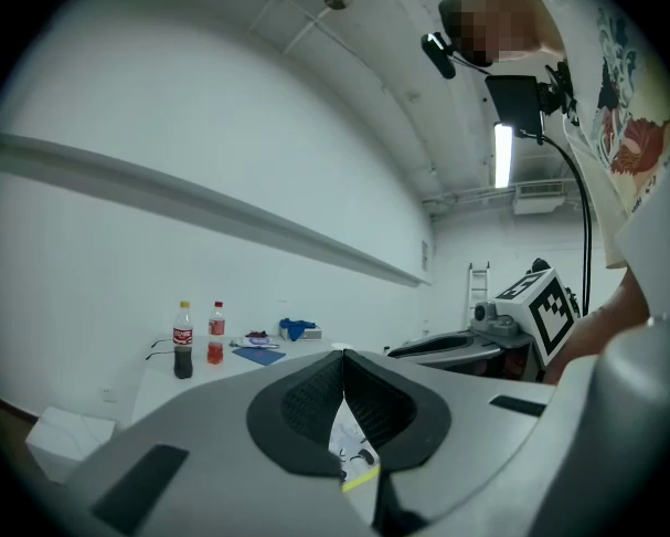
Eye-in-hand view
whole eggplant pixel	no whole eggplant visible
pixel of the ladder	478,286
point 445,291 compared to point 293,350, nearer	point 293,350
